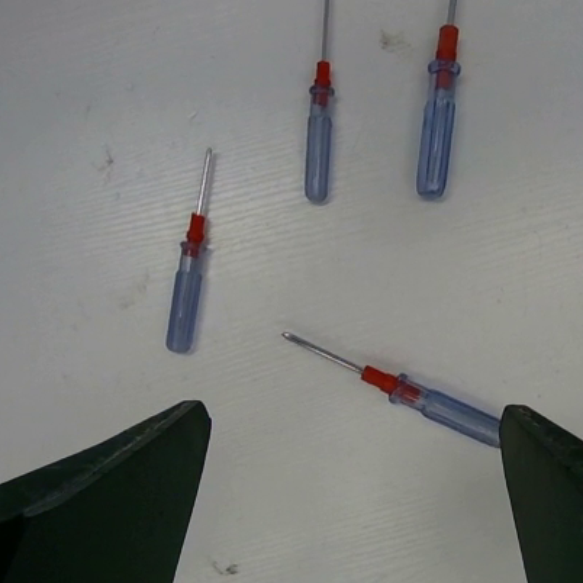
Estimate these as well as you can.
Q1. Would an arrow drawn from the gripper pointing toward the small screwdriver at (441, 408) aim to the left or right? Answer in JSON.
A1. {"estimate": "right"}

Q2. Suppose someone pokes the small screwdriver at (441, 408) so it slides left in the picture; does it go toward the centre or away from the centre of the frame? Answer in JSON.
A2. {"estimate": "toward the centre"}

